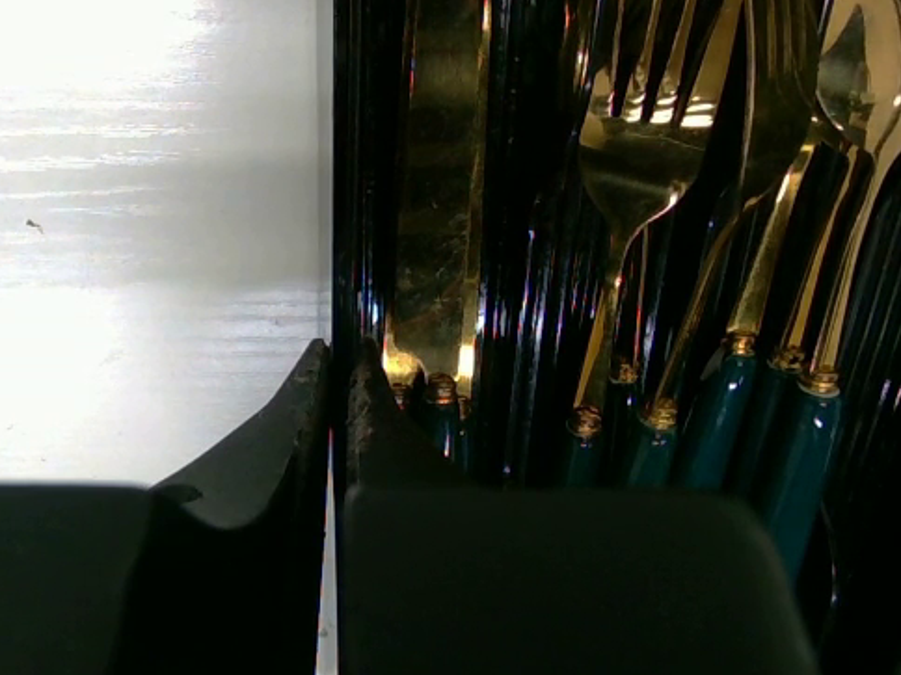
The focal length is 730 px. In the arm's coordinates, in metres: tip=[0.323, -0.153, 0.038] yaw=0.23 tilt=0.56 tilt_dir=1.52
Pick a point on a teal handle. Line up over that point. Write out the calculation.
Teal handle: at (713, 426)
Spot straight below the gripper: (331, 316)
Offset right in the image ≈ 0.087 m
Offset up in the image ≈ -0.024 m
Image right, in the arm's axes = (cos(yaw), sin(yaw)) = (cos(0.23), sin(0.23)) = (0.974, 0.228)
Image up, in the arm's axes = (-sin(yaw), cos(yaw)) = (-0.228, 0.974)
Move = offset right × image right + offset up × image up = 0.087 × (0.974, 0.228) + (-0.024) × (-0.228, 0.974) = (0.090, -0.004) m
Goal = tip + move = (0.323, -0.153) + (0.090, -0.004) = (0.413, -0.157) m
Distance to move = √(0.090² + (-0.004)²) = 0.090 m
Already lined up (within 0.02 m)? 0.090 ≥ 0.02, so no
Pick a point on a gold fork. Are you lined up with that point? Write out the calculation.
Gold fork: at (643, 144)
Spot straight below the gripper: (331, 316)
Offset right in the image ≈ 0.061 m
Offset up in the image ≈ 0.041 m
Image right, in the arm's axes = (cos(yaw), sin(yaw)) = (cos(0.23), sin(0.23)) = (0.974, 0.228)
Image up, in the arm's axes = (-sin(yaw), cos(yaw)) = (-0.228, 0.974)
Move = offset right × image right + offset up × image up = 0.061 × (0.974, 0.228) + 0.041 × (-0.228, 0.974) = (0.050, 0.054) m
Goal = tip + move = (0.323, -0.153) + (0.050, 0.054) = (0.373, -0.099) m
Distance to move = √(0.050² + 0.054²) = 0.074 m
Lined up (within 0.02 m)? 0.074 ≥ 0.02, so no
